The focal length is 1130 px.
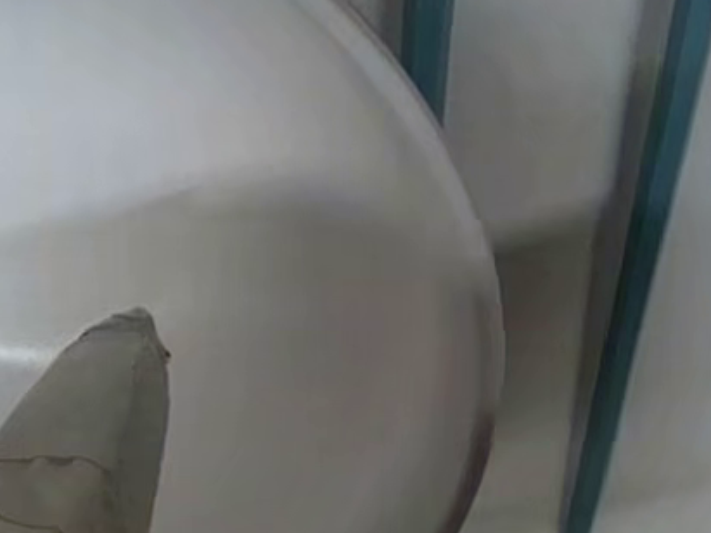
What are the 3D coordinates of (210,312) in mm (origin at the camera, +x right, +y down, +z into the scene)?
(-23, 8, 183)

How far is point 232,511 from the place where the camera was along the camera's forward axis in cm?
18.3

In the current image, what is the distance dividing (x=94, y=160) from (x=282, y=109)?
32 mm

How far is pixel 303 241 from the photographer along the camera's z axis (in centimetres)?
17.1

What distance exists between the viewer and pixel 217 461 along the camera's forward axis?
0.606 feet

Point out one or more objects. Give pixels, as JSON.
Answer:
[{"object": "chopsticks", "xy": [663, 177]}]

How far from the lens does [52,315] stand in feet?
0.61

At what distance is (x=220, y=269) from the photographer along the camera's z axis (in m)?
0.18

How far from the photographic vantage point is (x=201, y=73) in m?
0.17

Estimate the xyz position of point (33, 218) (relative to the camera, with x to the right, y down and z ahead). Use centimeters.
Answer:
(-5.0, -0.7, 18.0)

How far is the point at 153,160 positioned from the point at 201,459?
0.161ft

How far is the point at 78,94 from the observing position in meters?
0.17

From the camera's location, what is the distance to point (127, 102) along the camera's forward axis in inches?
6.77
